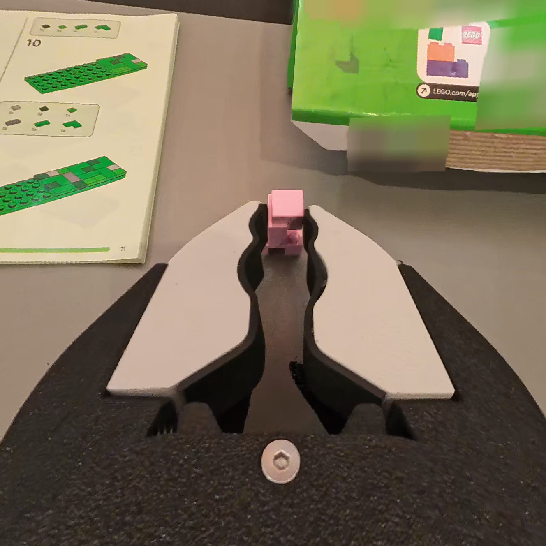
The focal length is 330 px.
the spot at (410, 404) vs the spot at (509, 206) nearer	The spot at (410, 404)
nearer item, the spot at (74, 376) vs the spot at (161, 271)	The spot at (74, 376)
the spot at (359, 86) range from camera	12cm
greater camera distance (the spot at (540, 195), the spot at (223, 355))	The spot at (540, 195)
